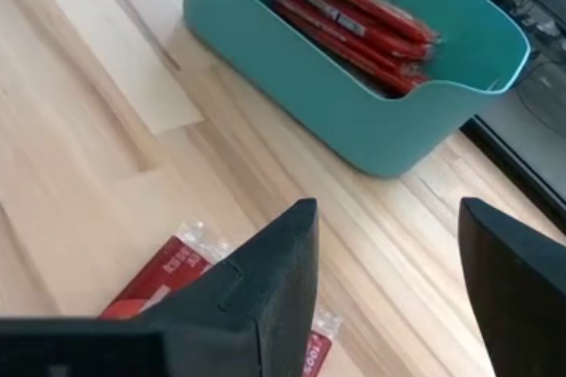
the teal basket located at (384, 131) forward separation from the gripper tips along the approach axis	0.228m
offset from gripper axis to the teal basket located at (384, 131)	right by 0.014m, down by 0.065m
